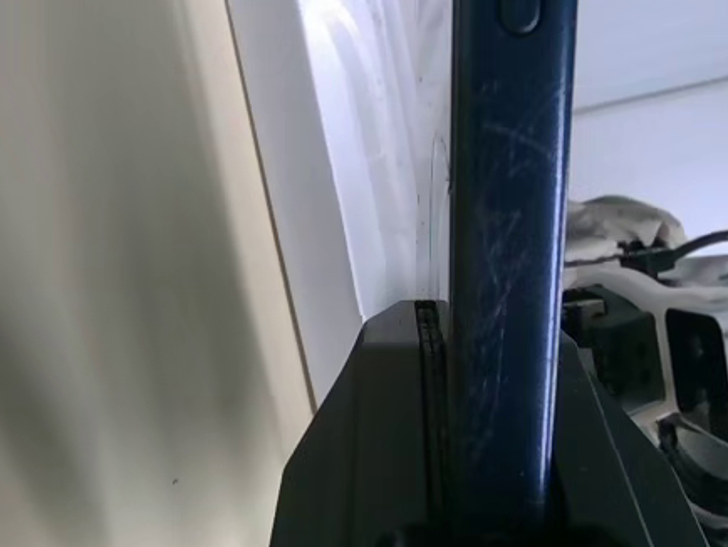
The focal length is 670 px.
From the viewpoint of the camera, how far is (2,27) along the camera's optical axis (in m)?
0.125

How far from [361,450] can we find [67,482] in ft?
0.281

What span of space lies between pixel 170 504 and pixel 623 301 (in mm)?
173

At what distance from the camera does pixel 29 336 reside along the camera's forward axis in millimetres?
122

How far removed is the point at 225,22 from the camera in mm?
212

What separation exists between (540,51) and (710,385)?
176 millimetres

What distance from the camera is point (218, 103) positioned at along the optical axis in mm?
203

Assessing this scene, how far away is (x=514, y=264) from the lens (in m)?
0.059

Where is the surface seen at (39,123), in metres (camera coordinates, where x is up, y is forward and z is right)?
(0.030, 0.131, -0.064)

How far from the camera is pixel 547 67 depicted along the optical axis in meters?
0.057

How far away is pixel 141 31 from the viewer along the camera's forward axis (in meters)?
0.170

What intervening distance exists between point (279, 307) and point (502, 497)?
0.542 feet

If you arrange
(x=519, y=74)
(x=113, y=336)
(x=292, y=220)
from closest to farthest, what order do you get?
(x=519, y=74) → (x=113, y=336) → (x=292, y=220)

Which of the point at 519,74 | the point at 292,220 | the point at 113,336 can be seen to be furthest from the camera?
the point at 292,220

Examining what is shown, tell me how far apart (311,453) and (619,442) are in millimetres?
32

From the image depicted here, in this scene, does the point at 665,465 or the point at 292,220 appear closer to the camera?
the point at 665,465

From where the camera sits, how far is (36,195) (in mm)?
127

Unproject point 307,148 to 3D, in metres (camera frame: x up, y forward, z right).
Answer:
(0.041, 0.217, -0.018)

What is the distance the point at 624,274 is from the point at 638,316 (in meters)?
0.028

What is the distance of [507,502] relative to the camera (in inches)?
2.34

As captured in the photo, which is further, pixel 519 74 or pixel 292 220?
pixel 292 220

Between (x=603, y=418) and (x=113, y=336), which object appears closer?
(x=603, y=418)

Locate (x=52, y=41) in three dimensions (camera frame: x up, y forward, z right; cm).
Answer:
(4.8, 13.8, -6.4)
